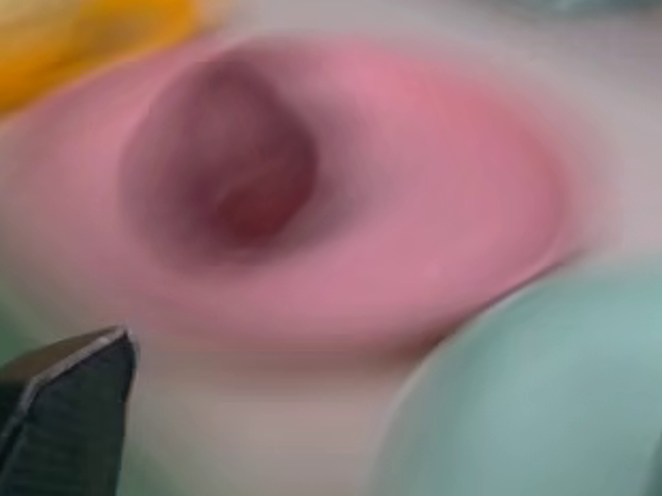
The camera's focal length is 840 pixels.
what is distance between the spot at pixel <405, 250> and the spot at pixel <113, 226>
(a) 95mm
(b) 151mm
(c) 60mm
a
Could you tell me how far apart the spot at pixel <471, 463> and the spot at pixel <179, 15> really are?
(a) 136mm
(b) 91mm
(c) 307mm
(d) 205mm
c
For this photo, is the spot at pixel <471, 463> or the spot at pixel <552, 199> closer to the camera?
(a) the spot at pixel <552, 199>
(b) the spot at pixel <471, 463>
b
